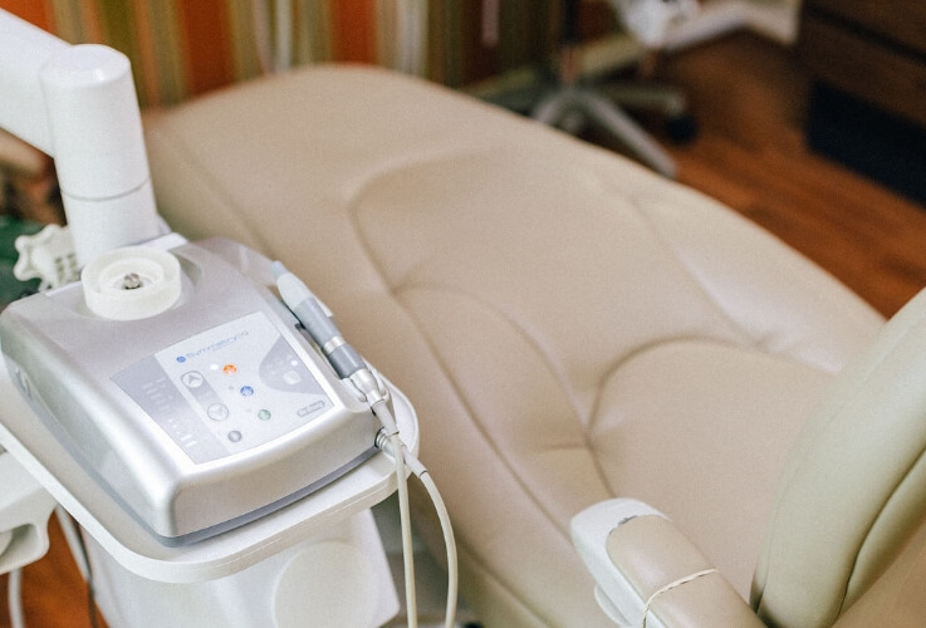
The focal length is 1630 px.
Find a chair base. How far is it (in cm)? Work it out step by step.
Location: (606, 113)
Opposite edges: (485, 98), (694, 131)
Apparent size = sqrt((694 - 485)**2 + (131 - 98)**2) = 212 px
True size ~ 44.5 cm
Distance = focal length * true size / apparent size = 1630 * 44.5 / 212 = 342.1 cm
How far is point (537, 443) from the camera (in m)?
1.915
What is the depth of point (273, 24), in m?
2.905
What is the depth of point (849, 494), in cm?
142.2
